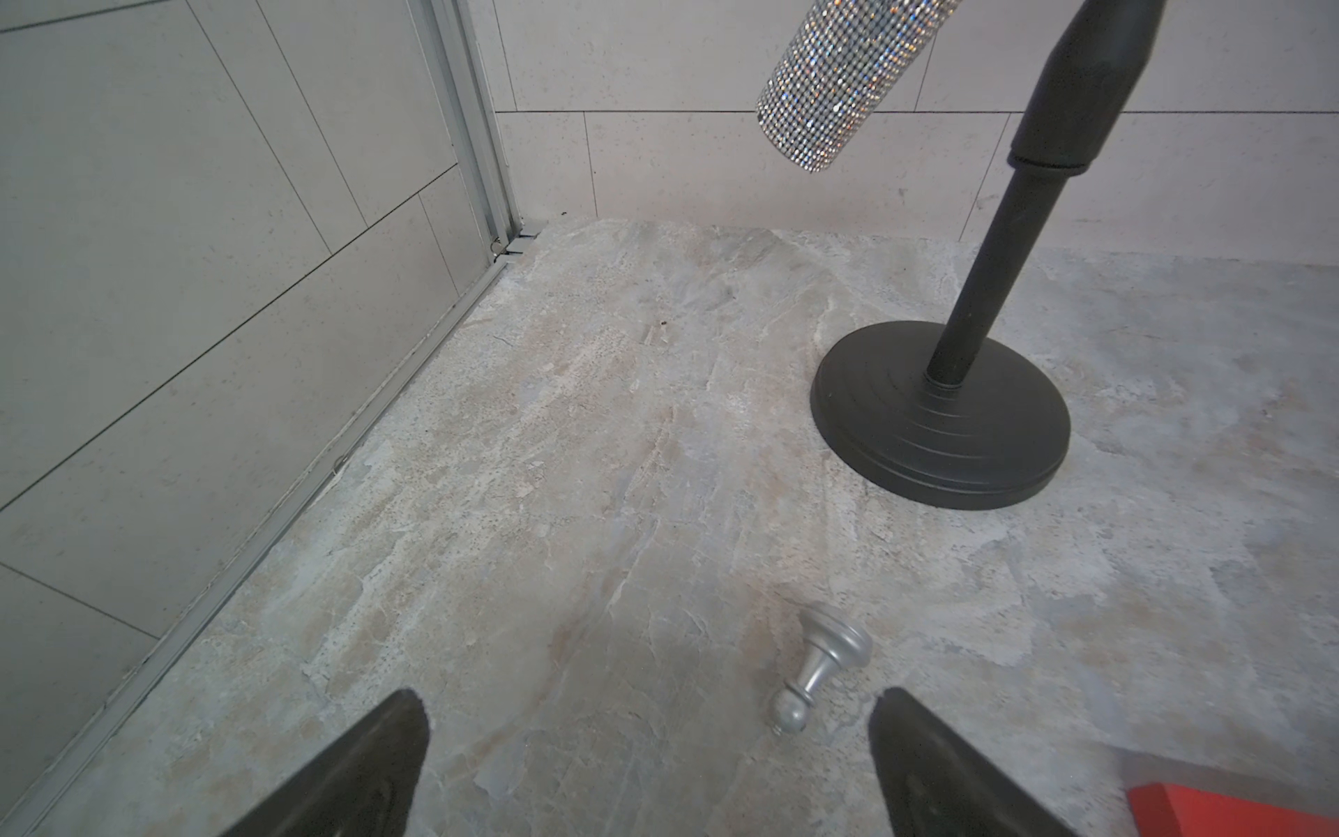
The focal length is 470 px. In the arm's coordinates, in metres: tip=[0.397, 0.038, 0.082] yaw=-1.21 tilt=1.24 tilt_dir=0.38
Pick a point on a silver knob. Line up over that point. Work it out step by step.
Silver knob: pixel (820, 670)
Going straight down, the gripper lands at: (664, 780)
Gap right in the image ≈ 0.052 m
Gap up in the image ≈ 0.024 m
Image right, in the arm's axes = (cos(yaw), sin(yaw)) = (cos(-1.21), sin(-1.21)) = (0.353, -0.936)
Image up, in the arm's axes = (-sin(yaw), cos(yaw)) = (0.936, 0.353)
Move = gap right × image right + gap up × image up = 0.052 × (0.353, -0.936) + 0.024 × (0.936, 0.353) = (0.041, -0.040) m
Goal = tip + move = (0.397, 0.038) + (0.041, -0.040) = (0.438, -0.002) m
Length of the move = √(0.041² + (-0.040)²) = 0.057 m
Lined up before the move (within 0.02 m)? 0.057 ≥ 0.02, so no
